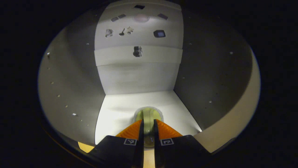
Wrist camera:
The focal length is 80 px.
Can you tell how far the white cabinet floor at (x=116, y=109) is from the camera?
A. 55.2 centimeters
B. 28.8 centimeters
B.
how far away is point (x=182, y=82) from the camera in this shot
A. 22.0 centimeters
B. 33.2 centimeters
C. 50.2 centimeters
B.
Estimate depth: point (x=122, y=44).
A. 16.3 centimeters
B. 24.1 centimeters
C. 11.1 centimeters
B.
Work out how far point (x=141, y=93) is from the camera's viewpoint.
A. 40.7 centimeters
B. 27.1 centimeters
A.
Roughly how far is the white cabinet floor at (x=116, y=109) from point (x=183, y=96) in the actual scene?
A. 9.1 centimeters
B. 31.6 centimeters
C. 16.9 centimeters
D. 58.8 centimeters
B.
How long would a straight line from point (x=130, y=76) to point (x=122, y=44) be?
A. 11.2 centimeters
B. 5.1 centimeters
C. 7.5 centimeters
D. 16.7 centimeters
D.
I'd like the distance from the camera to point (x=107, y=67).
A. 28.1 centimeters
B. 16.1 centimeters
A.
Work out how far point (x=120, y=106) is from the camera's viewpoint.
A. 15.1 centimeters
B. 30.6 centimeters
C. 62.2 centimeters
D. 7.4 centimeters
B.
